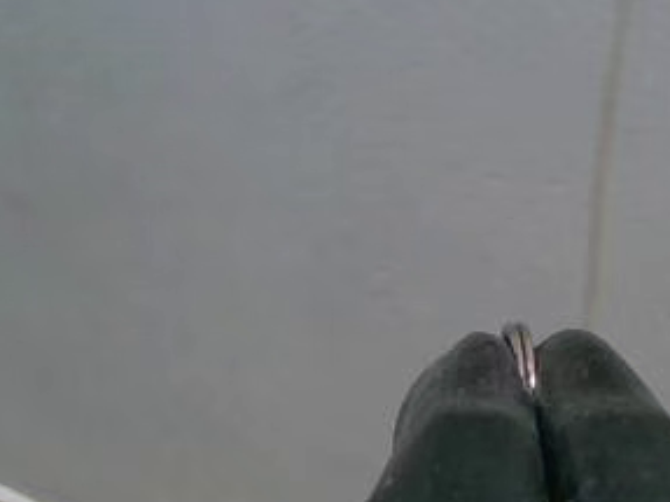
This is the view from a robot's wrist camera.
> Depth of point (x=570, y=479) from the viewer in m?
About 0.067 m.
> Estimate the camera's range to point (x=531, y=251). Report lengths in m.
About 0.591 m.
> Along the viewing direction, how far away is point (x=458, y=38) in m?
About 0.559 m.
